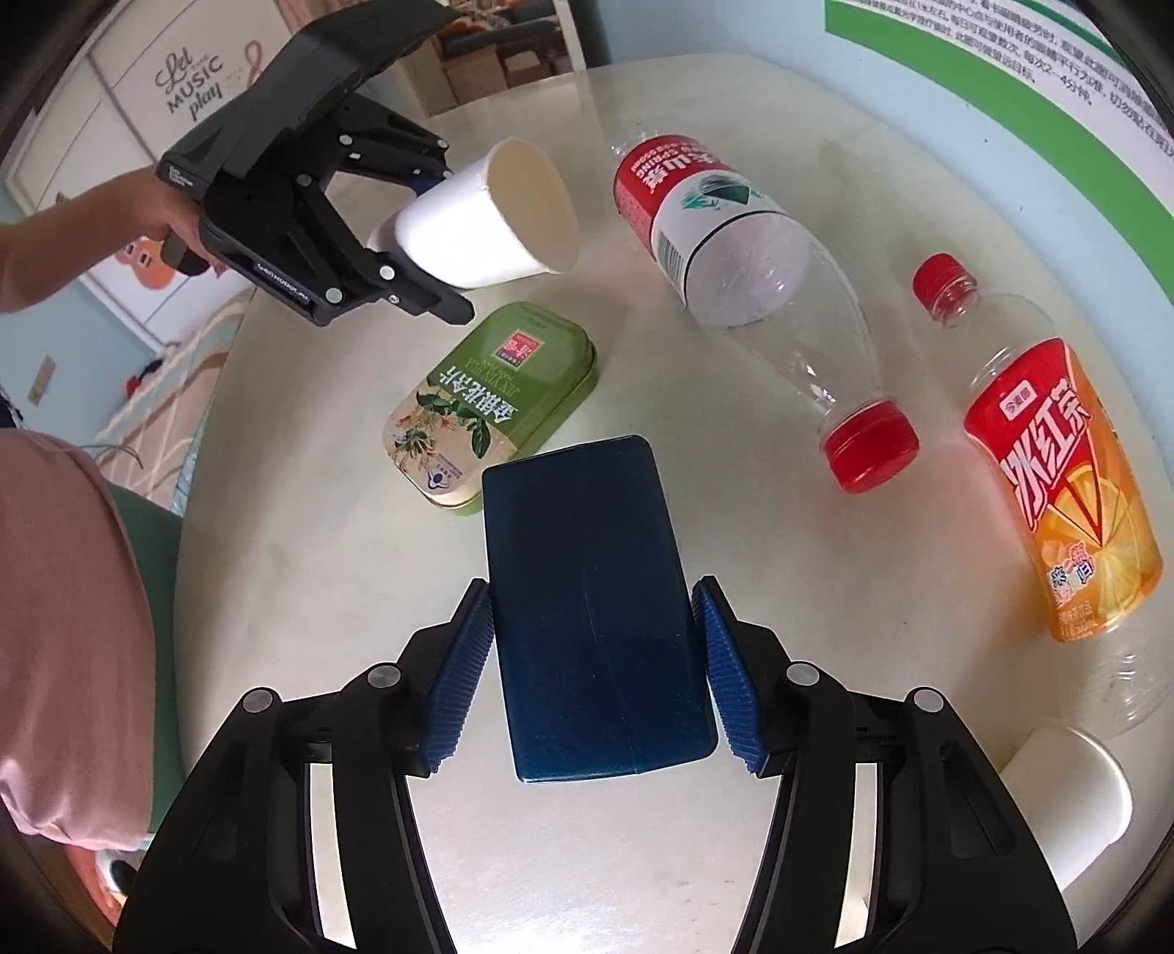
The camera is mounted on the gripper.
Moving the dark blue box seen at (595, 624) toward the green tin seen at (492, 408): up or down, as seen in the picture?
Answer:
Up
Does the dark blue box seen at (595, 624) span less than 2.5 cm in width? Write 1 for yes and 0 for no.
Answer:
0
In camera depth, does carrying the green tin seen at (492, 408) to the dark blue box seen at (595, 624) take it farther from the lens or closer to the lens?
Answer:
Closer
